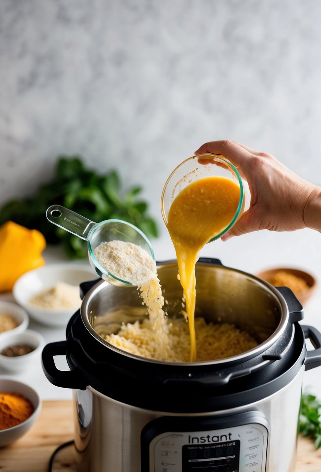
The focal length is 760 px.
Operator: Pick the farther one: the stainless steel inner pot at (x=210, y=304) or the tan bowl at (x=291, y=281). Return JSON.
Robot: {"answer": "tan bowl"}
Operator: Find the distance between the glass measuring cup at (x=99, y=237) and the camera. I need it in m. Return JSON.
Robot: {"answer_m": 0.843}
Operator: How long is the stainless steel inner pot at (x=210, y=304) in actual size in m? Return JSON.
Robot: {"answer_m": 0.238}
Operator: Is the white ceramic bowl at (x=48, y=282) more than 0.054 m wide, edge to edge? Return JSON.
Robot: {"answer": true}
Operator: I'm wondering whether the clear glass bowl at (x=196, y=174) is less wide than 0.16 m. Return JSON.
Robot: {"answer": true}
